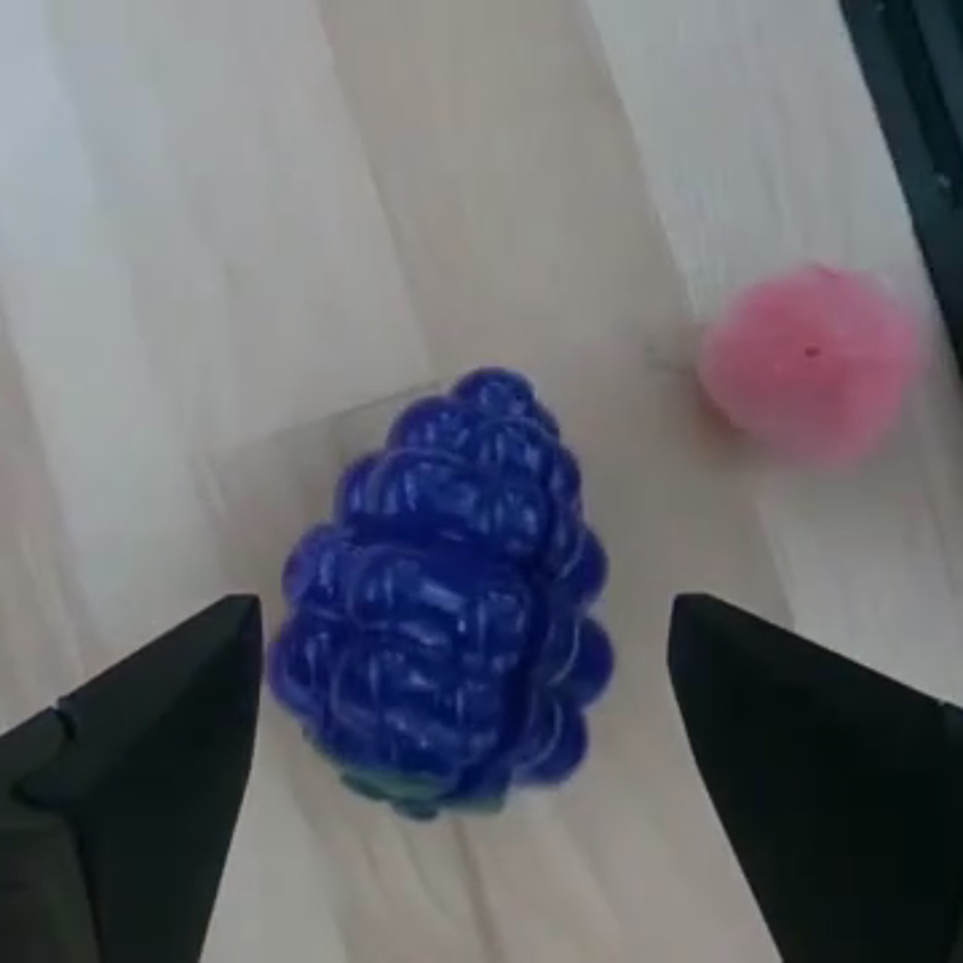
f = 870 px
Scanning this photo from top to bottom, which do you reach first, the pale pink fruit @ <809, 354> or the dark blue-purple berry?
The pale pink fruit
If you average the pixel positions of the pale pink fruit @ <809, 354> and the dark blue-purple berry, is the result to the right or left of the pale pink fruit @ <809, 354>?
Left
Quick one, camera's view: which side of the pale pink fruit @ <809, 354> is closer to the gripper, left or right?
Left
